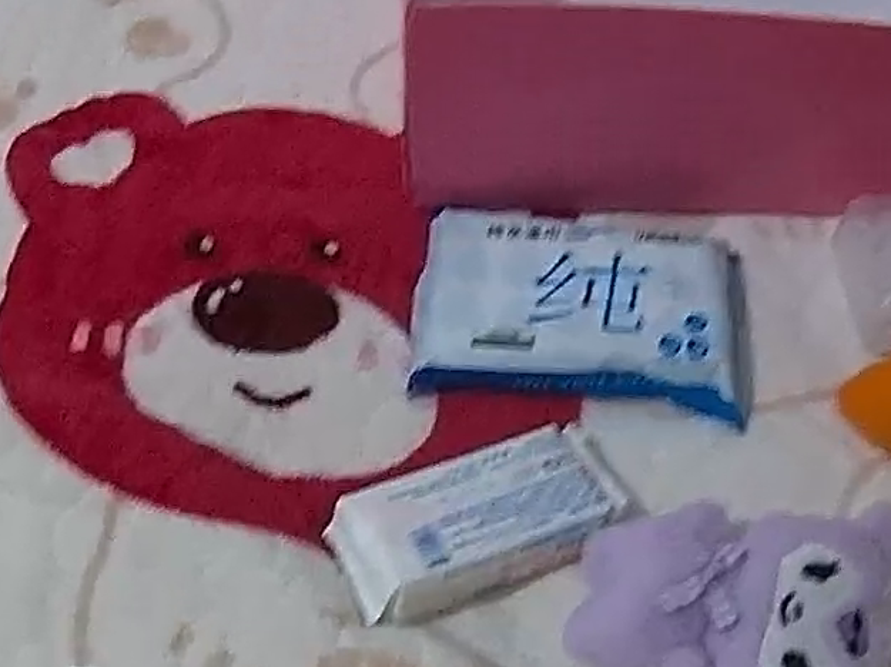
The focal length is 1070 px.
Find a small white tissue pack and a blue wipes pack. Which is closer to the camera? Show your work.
Small white tissue pack: pixel (478, 526), depth ≈ 33.2 cm
Blue wipes pack: pixel (578, 317), depth ≈ 37.6 cm
Comparison: 33.2 < 37.6
Closer to the camera: small white tissue pack
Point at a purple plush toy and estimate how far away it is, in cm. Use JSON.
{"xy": [740, 603], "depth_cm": 29.7}
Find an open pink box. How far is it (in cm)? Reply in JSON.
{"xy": [729, 104], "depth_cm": 36.5}
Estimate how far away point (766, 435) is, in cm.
37.5
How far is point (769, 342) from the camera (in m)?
0.398
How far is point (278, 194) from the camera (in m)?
0.426
